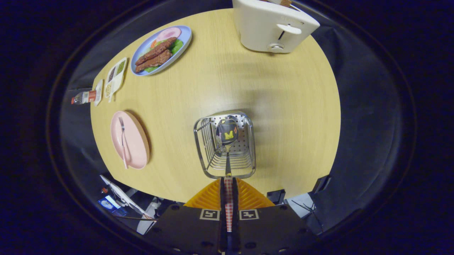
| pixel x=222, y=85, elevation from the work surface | 0 in |
